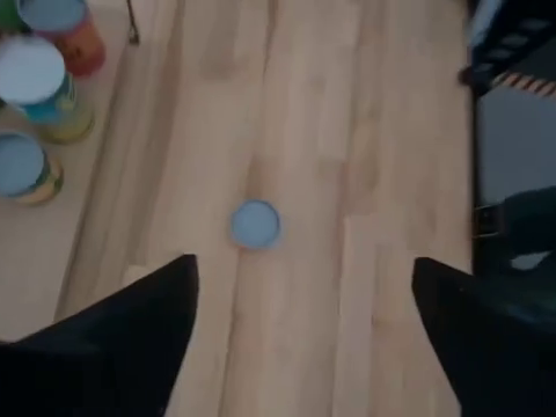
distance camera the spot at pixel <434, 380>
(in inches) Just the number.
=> 19.7
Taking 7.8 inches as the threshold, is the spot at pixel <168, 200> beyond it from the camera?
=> Yes
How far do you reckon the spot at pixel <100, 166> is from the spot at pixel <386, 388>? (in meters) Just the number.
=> 0.469
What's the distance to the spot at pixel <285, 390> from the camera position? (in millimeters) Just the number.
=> 460
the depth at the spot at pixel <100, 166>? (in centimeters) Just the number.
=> 47.9
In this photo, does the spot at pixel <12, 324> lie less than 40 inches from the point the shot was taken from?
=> Yes
